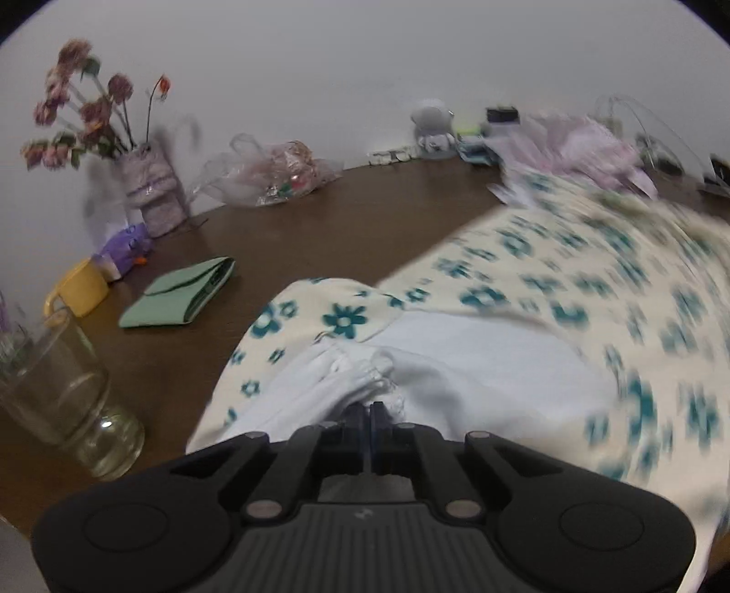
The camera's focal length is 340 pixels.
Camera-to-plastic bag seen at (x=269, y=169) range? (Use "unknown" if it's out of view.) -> The depth is 56.8 cm.
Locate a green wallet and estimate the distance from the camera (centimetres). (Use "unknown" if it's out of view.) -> (x=183, y=297), 34.3 cm
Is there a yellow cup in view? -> Yes.
